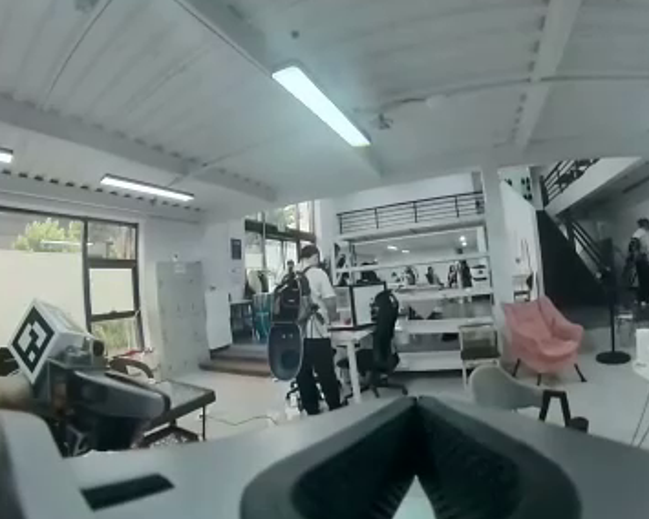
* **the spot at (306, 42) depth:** 1.7 meters.
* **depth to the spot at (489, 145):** 3.0 meters.
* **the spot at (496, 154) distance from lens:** 3.0 meters.
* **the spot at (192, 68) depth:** 1.9 meters.
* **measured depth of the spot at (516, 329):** 2.1 meters.
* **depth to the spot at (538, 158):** 2.7 meters.
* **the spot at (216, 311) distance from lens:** 5.4 meters.
